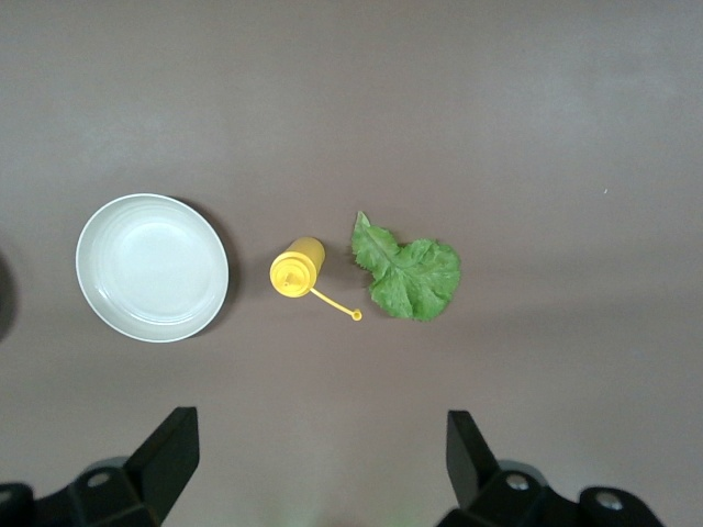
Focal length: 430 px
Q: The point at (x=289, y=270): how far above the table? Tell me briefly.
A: Measured up from the table, the point at (x=289, y=270) is at 149 millimeters.
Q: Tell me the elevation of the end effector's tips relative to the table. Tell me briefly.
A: The fingertips are 410 millimeters off the table.
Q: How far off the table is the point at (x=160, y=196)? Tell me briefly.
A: Measured up from the table, the point at (x=160, y=196) is at 25 millimeters.
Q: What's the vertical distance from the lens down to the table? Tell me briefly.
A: The lens's height over the table is 558 millimeters.
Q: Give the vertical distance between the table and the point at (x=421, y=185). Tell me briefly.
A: The point at (x=421, y=185) is 0 millimeters above the table.
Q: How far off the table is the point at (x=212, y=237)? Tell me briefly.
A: The point at (x=212, y=237) is 17 millimeters above the table.
